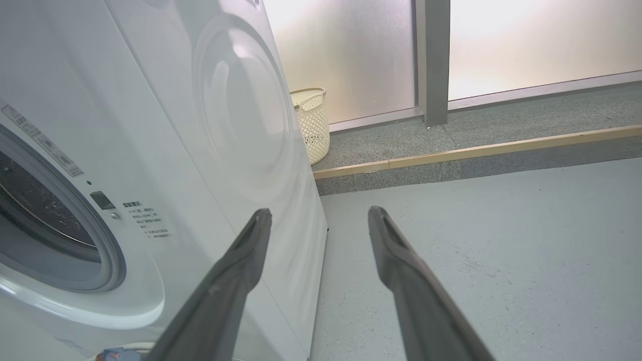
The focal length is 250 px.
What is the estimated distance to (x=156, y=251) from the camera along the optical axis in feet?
0.898

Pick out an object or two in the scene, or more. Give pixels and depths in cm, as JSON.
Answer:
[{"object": "machine", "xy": [201, 125], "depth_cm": 28.3}, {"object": "cream perforated bin", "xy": [311, 125], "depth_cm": 92.2}, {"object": "raised grey step", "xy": [477, 150], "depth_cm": 86.7}]

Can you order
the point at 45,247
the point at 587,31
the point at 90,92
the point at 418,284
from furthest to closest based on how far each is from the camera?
the point at 587,31, the point at 45,247, the point at 90,92, the point at 418,284

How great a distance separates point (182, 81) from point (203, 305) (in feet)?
0.864

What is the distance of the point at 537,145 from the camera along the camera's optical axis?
2.695 feet

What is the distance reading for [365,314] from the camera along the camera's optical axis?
0.592 m

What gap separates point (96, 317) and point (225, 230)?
377 millimetres

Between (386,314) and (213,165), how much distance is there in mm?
523

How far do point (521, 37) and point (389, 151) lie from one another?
0.699m

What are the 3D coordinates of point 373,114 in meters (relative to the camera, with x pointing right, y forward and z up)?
(0.264, 1.197, 0.316)

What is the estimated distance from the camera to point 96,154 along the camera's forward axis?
0.688ft

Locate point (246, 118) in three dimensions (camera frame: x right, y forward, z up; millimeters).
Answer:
(-113, 386, 95)

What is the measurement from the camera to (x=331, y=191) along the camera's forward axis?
3.421 ft

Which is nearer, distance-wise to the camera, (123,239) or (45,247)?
(123,239)

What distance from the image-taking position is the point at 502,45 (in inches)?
38.42

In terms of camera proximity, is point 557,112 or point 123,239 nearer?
point 123,239

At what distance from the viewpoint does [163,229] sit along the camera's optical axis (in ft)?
0.829

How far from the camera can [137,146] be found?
8.12 inches
